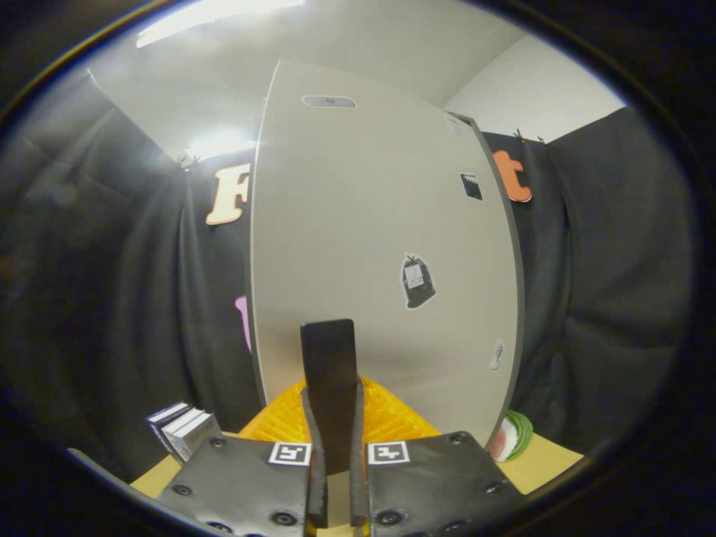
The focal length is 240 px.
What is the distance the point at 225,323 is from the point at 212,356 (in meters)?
0.158

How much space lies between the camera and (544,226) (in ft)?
2.321

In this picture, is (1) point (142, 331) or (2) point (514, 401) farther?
(2) point (514, 401)

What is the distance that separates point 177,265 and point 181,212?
0.874 feet

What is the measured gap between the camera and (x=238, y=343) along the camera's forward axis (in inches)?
28.21

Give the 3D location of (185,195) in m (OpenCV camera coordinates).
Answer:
(-0.735, -0.377, 0.819)

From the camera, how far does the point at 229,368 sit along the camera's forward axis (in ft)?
2.280

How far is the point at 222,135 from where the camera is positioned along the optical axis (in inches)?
57.68

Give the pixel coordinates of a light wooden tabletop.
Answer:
[544,459]

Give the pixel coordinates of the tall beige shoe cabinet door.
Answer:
[373, 246]

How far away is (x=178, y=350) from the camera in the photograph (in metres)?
0.646

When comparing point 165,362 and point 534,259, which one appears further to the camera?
point 534,259

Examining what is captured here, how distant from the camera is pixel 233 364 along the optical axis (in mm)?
700

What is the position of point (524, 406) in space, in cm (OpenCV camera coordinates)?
(72.3, 64.6, 68.3)

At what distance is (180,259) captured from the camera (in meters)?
0.733

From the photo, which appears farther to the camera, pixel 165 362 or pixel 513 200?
pixel 513 200

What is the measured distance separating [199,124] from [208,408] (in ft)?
7.159

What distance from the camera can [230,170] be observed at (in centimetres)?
85.4

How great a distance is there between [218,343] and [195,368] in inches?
6.15
